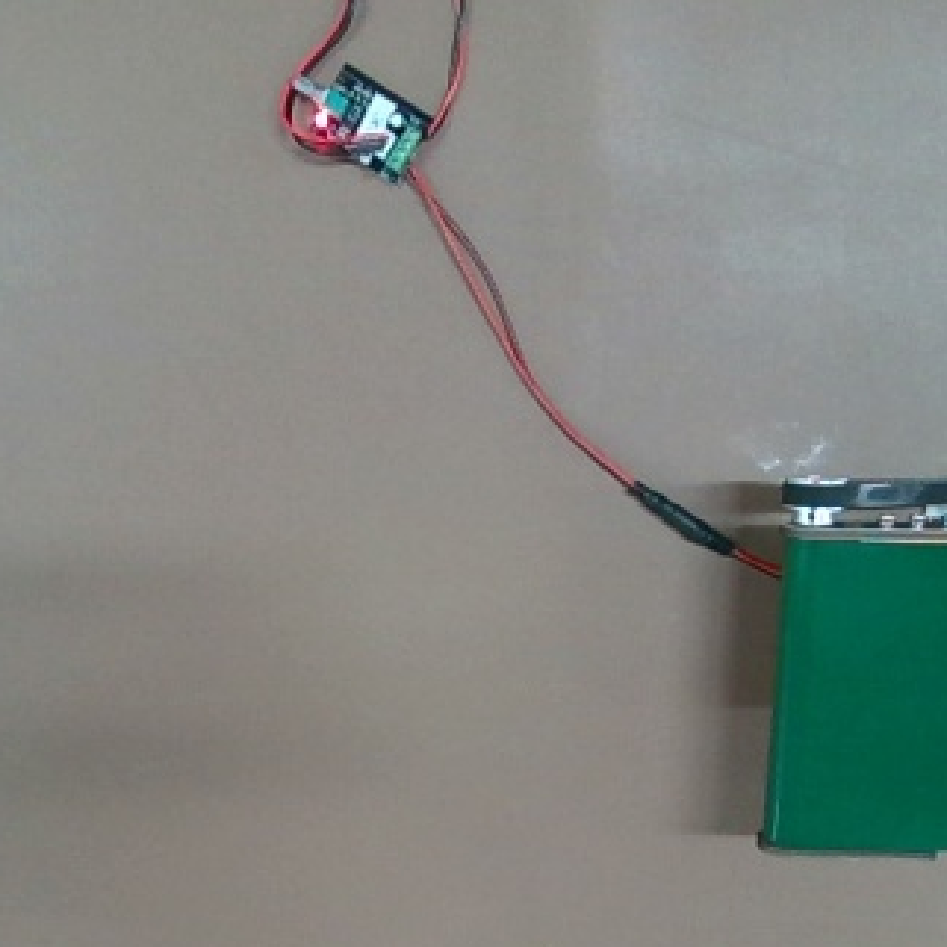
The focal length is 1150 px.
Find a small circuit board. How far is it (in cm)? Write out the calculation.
Location: (370, 116)
Endpoints: (325, 96), (415, 152)
Span in pixels = √((415 − 325)² + (152 − 96)²) = 106 px
True span ≈ 5.0 cm
Distance = focal length × true span / span in pixels = 1150 × 5.0 / 106 = 54.2 cm
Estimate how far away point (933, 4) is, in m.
0.52
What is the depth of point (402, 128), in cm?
53.3
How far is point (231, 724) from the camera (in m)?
0.62
